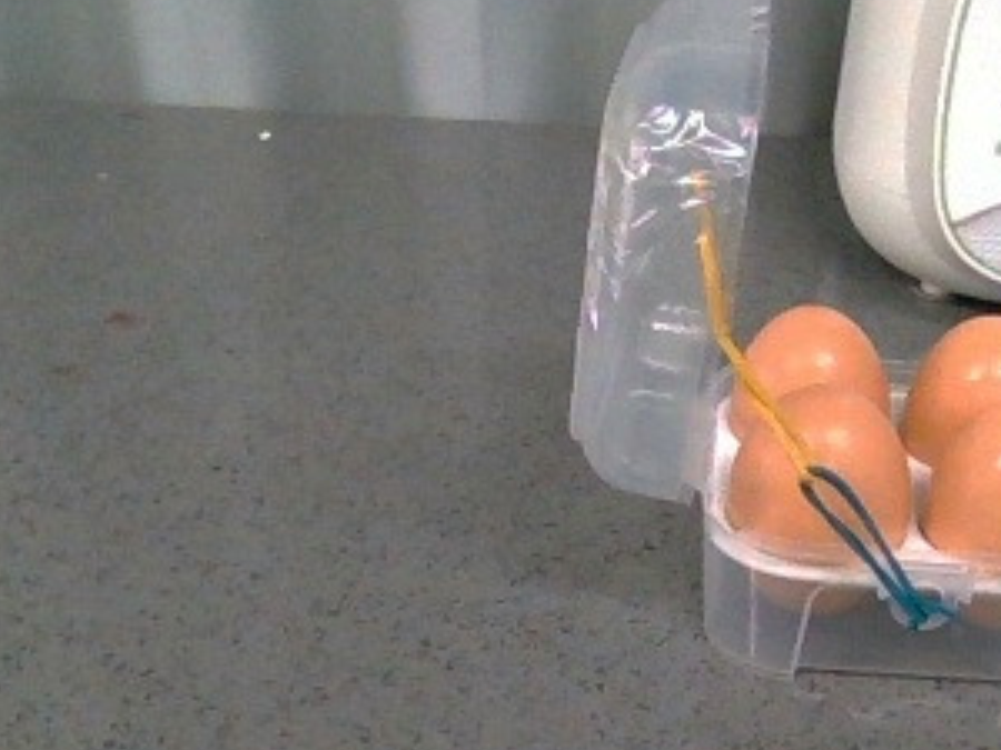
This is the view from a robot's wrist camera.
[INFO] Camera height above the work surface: 18.9 cm
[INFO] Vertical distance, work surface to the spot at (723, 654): 0.0 cm
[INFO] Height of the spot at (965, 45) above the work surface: 7.6 cm
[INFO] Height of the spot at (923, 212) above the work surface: 2.2 cm
